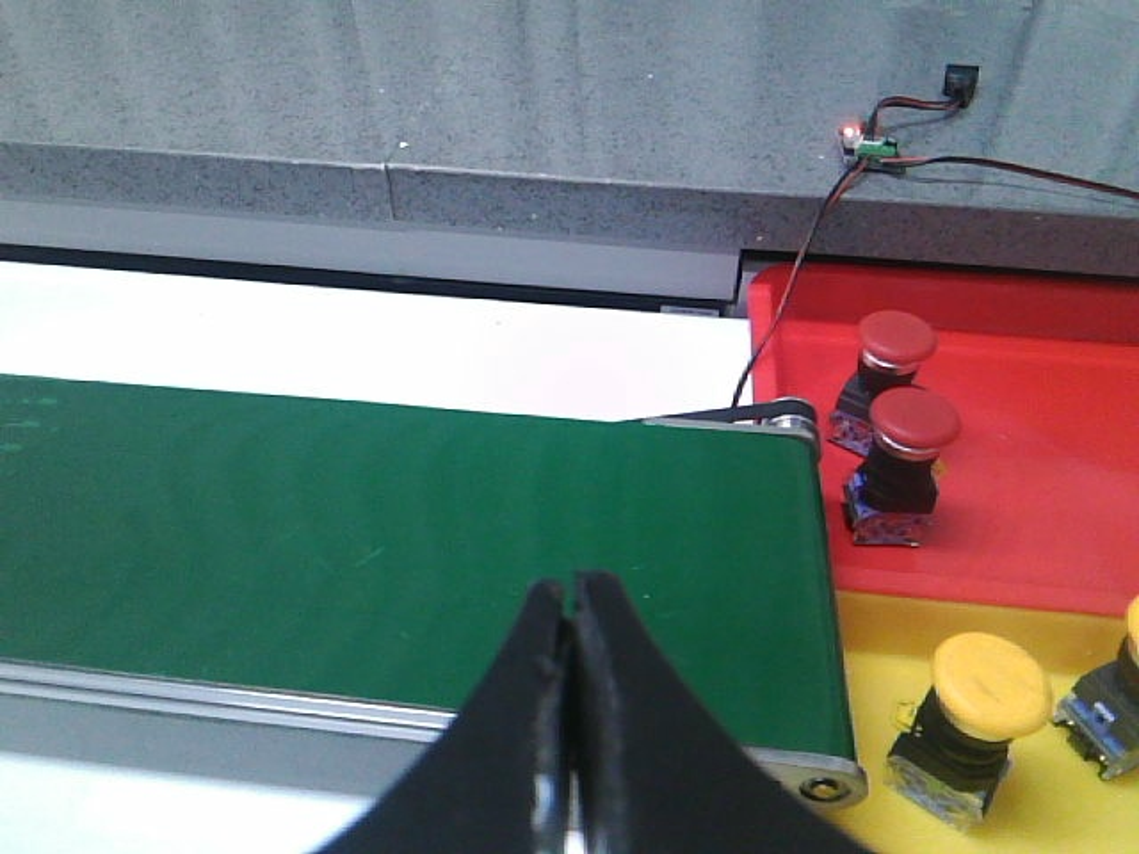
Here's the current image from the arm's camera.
(1) From the camera, how far is the yellow tray at pixel (1054, 805)? In m, please. A rough figure will do.
Solution: 0.34
(2) Does a 0.01 m opening suffice to grasp the red button at pixel (899, 338) across its width?
Solution: nope
(3) The yellow button at pixel (993, 692) — how wide is it in reality? In m, please. A rough figure will do.
Solution: 0.04
(4) please estimate depth for the red tray at pixel (1034, 363)
In m, please. A rough figure will do.
Solution: 0.54
